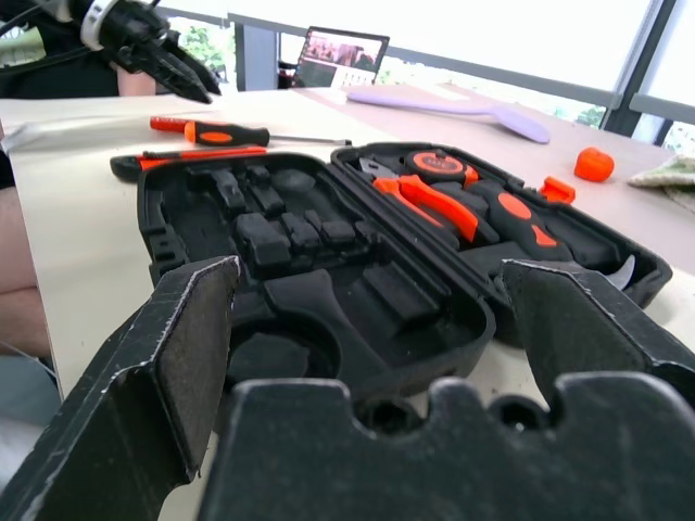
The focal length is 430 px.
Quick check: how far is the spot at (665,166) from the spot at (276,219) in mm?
479
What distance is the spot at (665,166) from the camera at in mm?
500
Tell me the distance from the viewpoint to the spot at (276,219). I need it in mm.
301
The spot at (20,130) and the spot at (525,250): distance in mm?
476
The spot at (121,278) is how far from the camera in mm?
241
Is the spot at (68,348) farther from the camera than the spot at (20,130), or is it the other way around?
spot at (20,130)
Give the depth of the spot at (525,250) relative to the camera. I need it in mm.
271
